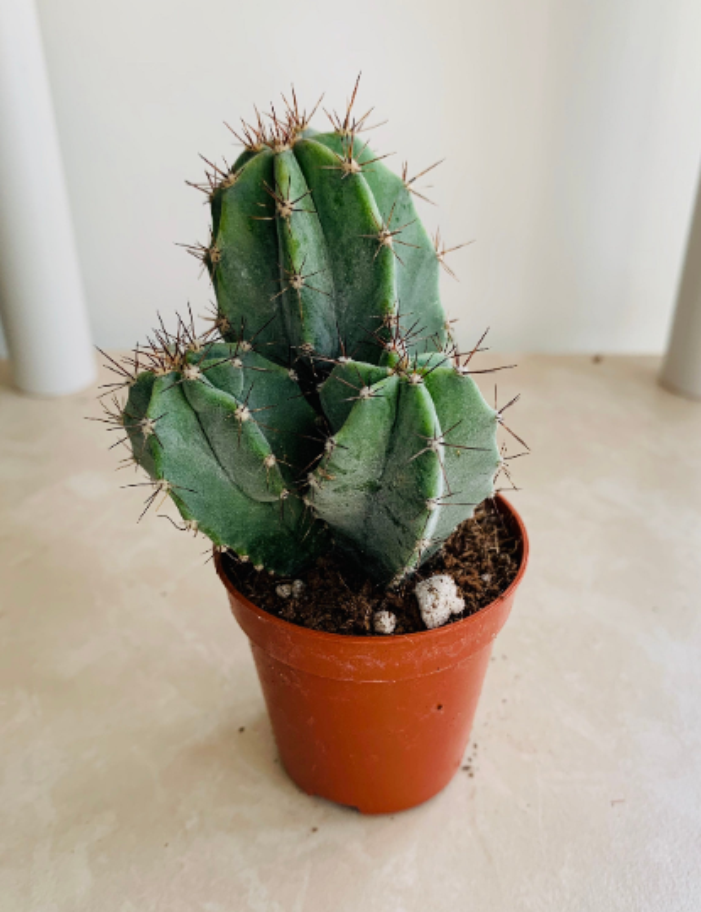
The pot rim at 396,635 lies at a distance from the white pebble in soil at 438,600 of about 0.7 in.
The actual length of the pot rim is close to 2.9 in.
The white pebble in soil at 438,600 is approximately 0.5 in in width.
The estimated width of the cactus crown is 4.0 in.
